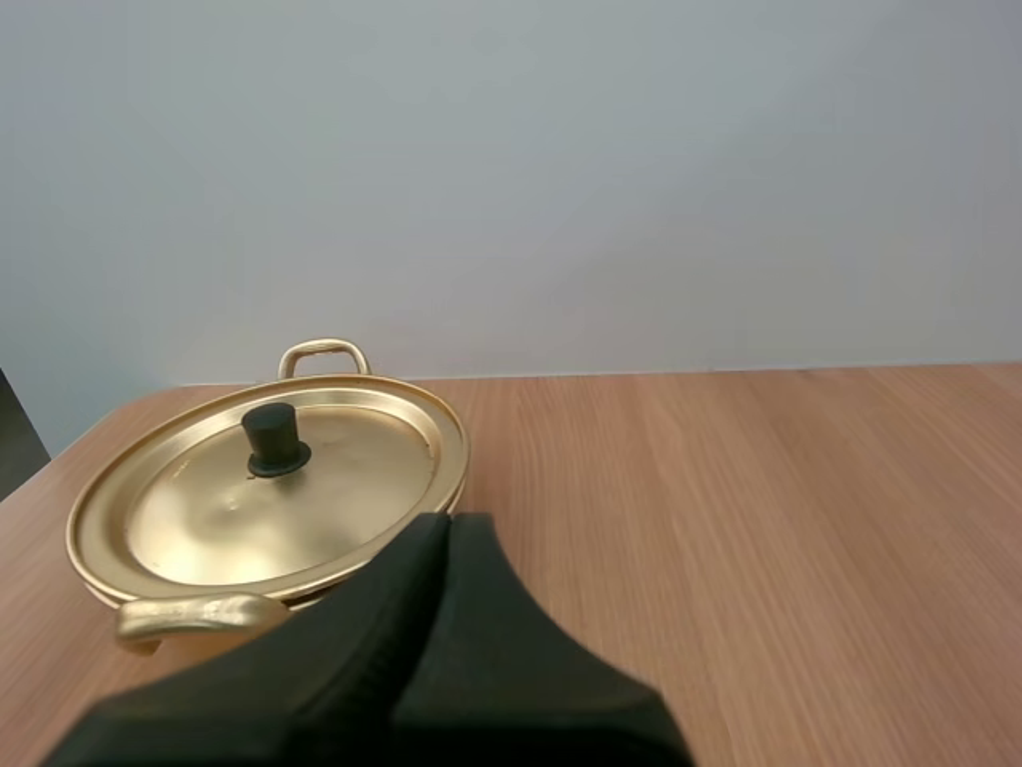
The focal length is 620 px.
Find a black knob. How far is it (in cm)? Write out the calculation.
Position in the image: (275, 441)
Opposite edges: (271, 403), (281, 475)
Apparent span = sqrt((281 - 271)^2 + (475 - 403)^2) = 73 px
Real span: about 3.1 cm
Distance = focal length * real span / apparent span = 620 * 3.1 / 73 = 26.3 cm
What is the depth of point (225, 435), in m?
0.301
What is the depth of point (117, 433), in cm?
45.8
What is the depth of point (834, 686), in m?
0.248
